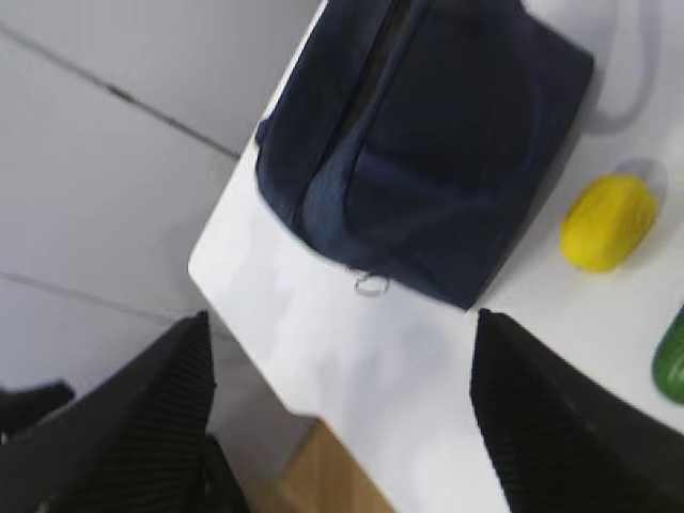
how far away is the bag seen at column 428, row 150 from the camera in this shot
Answer in meters. Leave out the unit. Answer: 0.340
How far is the lemon seen at column 607, row 221 from the end of the gripper fingers in meters? Leave out the unit. Answer: 0.266
So is the bag seen at column 428, row 150 left of the fingers, or right of them? Answer: right
